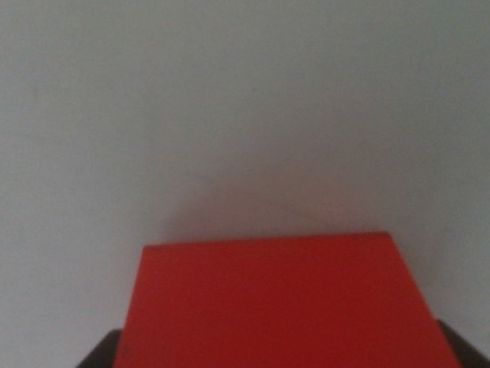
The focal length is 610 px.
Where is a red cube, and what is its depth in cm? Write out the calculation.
Location: (286, 364)
Edge pixels: (119, 347), (448, 347)
Span in pixels = 448 - 119 = 329 px
Physical span ≈ 5.2 cm
Distance from the camera = focal length * physical span / span in pixels = 610 * 5.2 / 329 = 9.6 cm
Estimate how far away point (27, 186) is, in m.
0.121
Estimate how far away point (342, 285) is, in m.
0.111
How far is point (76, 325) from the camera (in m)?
0.132
